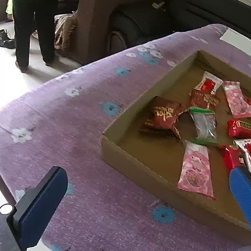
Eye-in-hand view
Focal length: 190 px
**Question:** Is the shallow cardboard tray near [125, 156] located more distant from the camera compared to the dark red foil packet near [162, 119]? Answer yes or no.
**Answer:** No

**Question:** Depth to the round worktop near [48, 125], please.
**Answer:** Around 21.0 cm

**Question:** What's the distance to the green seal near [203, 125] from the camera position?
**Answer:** Around 22.8 cm

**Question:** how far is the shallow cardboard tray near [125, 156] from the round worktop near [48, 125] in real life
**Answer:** Around 10.3 cm

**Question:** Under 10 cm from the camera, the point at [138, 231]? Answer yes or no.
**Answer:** No

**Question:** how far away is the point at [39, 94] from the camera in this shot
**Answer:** Around 23.9 cm

